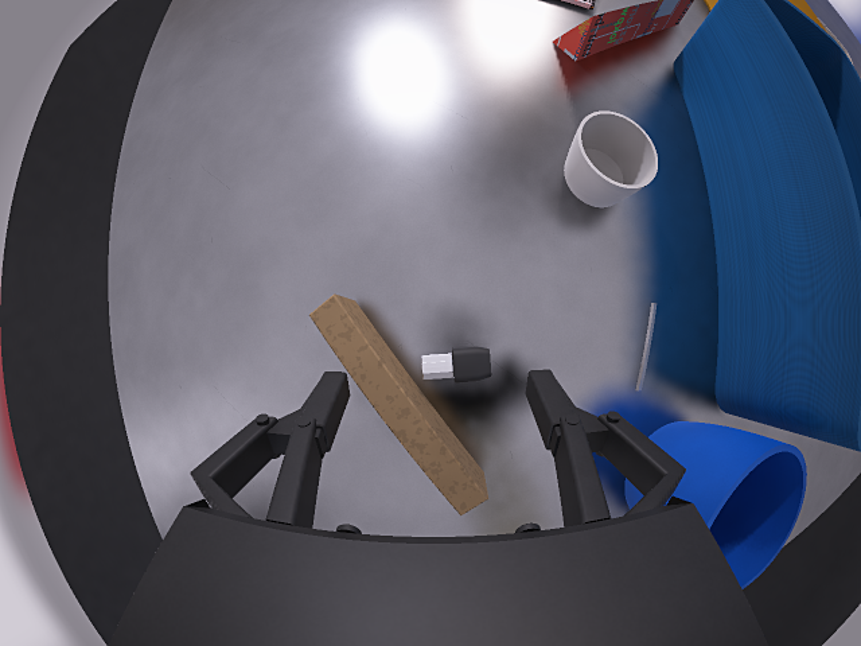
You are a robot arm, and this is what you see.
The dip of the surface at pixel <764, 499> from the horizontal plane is 88 deg.
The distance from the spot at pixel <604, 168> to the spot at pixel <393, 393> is 17.1 cm.
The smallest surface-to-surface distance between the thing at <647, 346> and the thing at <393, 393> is 9.6 cm.
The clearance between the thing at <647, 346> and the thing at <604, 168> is 5.9 cm.
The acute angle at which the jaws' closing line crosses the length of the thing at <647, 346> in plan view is 77 deg.
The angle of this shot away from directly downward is 5 deg.
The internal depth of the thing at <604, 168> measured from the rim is 3.4 cm.
